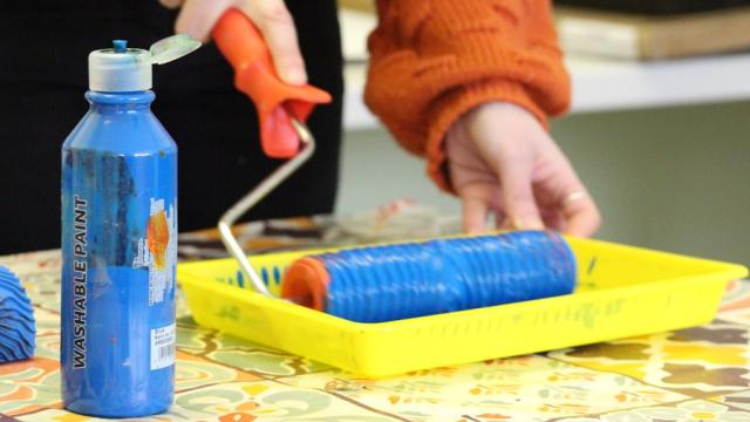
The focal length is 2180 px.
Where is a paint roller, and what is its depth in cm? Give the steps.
Location: (377, 266)
Opposite edges: (212, 34), (539, 298)
Size in the image = sqrt((539 - 212)^2 + (298 - 34)^2) = 420 px
True size ≈ 27.9 cm
Depth = focal length * true size / size in the image = 2180 * 27.9 / 420 = 144.8 cm
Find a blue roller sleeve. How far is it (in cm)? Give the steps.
Location: (448, 276)
Opposite edges: (328, 287), (574, 261)
Size in the image = sqrt((574 - 328)^2 + (287 - 261)^2) = 247 px
True size ≈ 16.3 cm
Depth = focal length * true size / size in the image = 2180 * 16.3 / 247 = 143.9 cm
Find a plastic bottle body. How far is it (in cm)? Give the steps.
Location: (120, 260)
Opposite edges: (117, 415), (120, 94)
Size in the image = sqrt((120 - 117)^2 + (415 - 94)^2) = 321 px
True size ≈ 17.8 cm
Depth = focal length * true size / size in the image = 2180 * 17.8 / 321 = 120.9 cm
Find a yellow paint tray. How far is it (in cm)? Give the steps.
Location: (472, 332)
Opposite edges: (200, 322), (744, 276)
Size in the image = sqrt((744 - 200)^2 + (322 - 276)^2) = 546 px
True size ≈ 35.3 cm
Depth = focal length * true size / size in the image = 2180 * 35.3 / 546 = 140.9 cm
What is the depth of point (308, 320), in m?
1.347
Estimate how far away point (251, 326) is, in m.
1.411
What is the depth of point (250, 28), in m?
1.498
